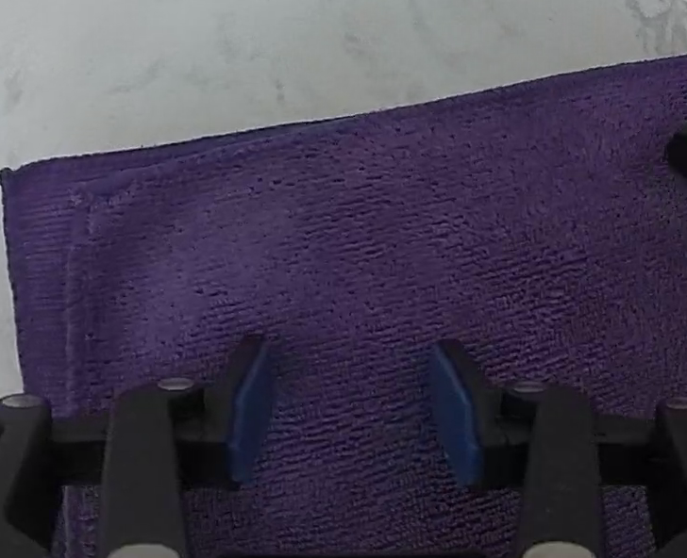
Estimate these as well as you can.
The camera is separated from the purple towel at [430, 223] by 183 mm.
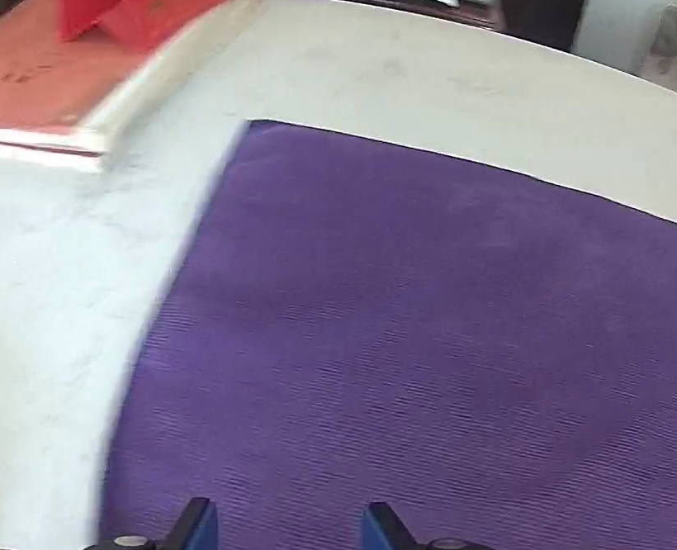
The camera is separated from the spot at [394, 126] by 397 mm.
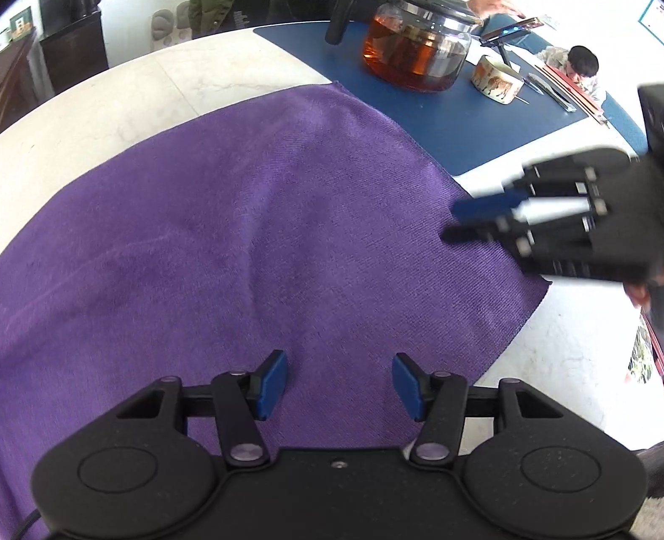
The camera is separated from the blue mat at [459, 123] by 329 mm.
